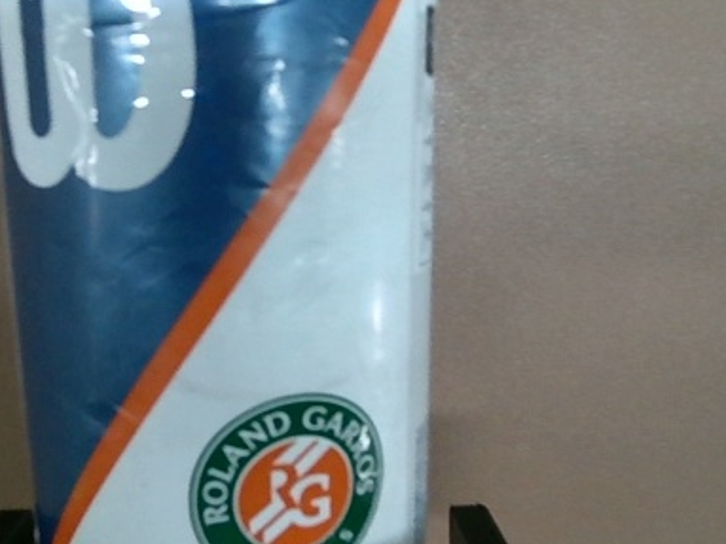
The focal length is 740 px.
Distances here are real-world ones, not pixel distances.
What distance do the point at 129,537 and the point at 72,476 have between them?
13 millimetres

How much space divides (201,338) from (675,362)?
0.138 meters

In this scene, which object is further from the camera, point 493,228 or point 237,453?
point 493,228

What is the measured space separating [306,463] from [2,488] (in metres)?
0.099

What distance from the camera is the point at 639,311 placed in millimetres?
189

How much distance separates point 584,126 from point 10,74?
12.7 centimetres

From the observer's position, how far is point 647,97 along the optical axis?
0.177 meters

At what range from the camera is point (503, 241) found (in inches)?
7.01

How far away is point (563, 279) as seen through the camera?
18.3 cm

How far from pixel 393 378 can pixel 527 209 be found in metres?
0.077

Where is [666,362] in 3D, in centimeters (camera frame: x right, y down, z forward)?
(7.6, 2.3, 19.4)

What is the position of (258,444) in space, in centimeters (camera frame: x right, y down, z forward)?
(-1.5, 2.5, 10.6)

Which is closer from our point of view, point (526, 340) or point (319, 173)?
point (319, 173)

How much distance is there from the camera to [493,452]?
0.190 metres

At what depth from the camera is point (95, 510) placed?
0.353ft

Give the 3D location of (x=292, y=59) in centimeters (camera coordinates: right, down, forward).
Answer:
(-0.9, -2.8, 9.7)

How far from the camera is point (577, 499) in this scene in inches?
7.78

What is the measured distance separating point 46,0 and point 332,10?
3.9 centimetres

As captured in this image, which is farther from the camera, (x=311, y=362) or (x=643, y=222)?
(x=643, y=222)

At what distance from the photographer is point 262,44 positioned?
9.5 centimetres

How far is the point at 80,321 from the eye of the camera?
102mm
